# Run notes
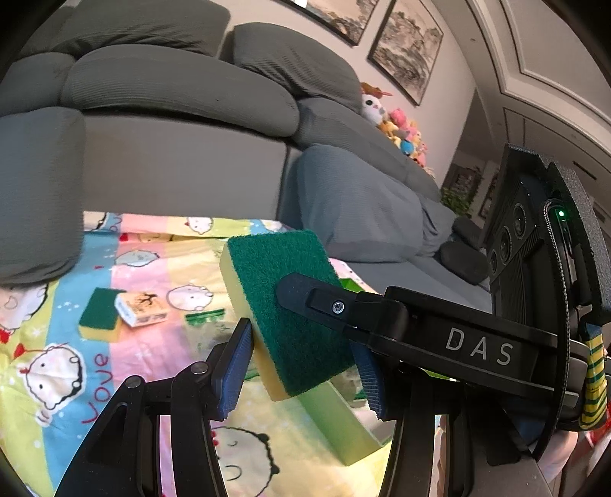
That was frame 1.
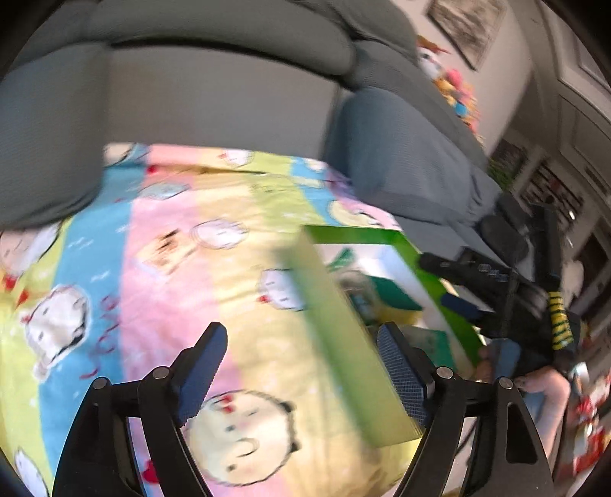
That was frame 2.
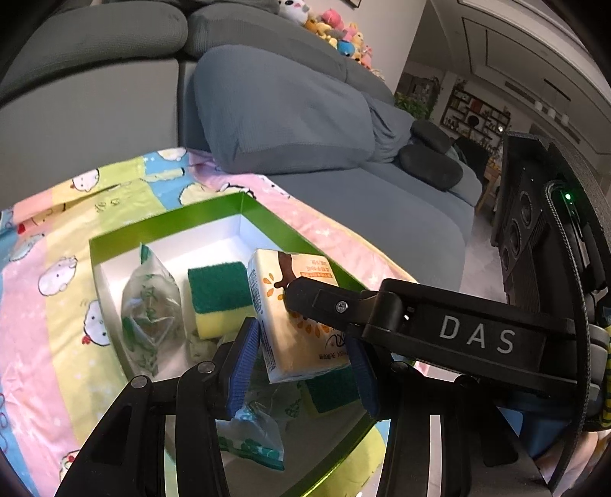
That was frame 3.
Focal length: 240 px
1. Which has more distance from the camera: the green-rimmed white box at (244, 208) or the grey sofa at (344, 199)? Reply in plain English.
The grey sofa lies farther out.
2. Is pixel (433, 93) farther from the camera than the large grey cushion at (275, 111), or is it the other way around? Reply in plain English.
Pixel (433, 93) is further away.
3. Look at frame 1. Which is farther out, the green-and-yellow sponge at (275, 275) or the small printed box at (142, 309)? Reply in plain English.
The small printed box is further.
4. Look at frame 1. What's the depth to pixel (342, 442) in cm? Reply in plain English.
Maybe 18.9 cm.
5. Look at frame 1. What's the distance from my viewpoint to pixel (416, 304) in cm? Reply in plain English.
It's about 5.4 cm away.
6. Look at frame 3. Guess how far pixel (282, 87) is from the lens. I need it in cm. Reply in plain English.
It's roughly 47.8 cm from the lens.
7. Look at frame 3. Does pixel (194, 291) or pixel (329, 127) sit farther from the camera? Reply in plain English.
My answer is pixel (329, 127).
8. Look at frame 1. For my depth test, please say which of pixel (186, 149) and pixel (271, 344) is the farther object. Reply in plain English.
The more distant is pixel (186, 149).
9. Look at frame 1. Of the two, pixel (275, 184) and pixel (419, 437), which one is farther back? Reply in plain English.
pixel (275, 184)
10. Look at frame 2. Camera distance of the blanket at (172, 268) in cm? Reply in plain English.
Around 24.7 cm.
